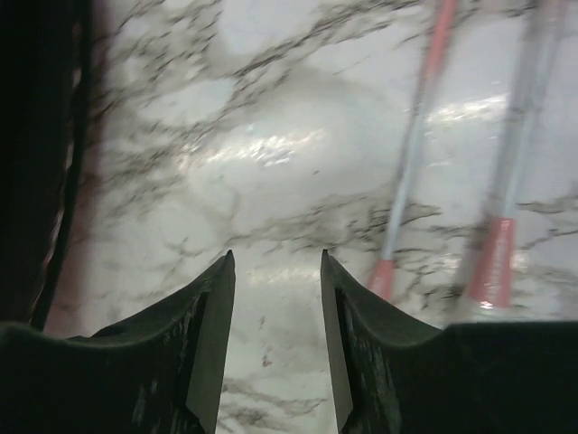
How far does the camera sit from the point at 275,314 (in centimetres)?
24.1

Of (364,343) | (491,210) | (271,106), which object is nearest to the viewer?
(364,343)

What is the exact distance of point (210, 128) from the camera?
0.761 feet

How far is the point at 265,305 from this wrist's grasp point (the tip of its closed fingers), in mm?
101

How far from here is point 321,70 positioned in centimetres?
20.6

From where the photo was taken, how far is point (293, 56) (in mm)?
210

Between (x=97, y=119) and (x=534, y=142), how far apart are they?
0.914ft

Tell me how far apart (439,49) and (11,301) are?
0.310 meters

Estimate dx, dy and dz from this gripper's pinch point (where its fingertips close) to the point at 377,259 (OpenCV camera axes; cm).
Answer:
(5.8, 0.5, 6.7)

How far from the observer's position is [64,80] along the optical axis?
0.699 feet

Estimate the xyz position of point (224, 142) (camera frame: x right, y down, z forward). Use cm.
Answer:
(-4.4, -5.0, 23.1)

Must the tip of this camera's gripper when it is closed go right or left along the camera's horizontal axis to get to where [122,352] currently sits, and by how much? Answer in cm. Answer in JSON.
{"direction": "left", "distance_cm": 1.9}

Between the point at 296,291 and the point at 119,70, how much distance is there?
0.637 feet

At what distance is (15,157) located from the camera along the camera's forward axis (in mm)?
210

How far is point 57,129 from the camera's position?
8.51 inches

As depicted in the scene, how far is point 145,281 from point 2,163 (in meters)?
0.117

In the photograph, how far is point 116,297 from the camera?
0.911 feet

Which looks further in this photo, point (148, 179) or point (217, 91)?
point (148, 179)

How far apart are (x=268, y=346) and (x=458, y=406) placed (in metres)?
0.224

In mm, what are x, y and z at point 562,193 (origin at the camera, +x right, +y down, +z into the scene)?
(141, -13, 183)

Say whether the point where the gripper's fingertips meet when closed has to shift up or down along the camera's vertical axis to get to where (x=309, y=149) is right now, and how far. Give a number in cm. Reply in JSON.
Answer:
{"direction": "up", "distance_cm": 6.2}

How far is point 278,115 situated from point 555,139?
0.150 metres

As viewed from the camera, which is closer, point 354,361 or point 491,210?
point 354,361

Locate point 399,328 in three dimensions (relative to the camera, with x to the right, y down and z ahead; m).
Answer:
(0.023, 0.023, 0.075)

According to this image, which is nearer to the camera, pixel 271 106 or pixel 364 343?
pixel 364 343

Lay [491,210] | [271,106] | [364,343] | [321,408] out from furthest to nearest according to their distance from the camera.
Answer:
[321,408], [271,106], [491,210], [364,343]

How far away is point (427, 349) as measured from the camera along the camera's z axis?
0.136 feet
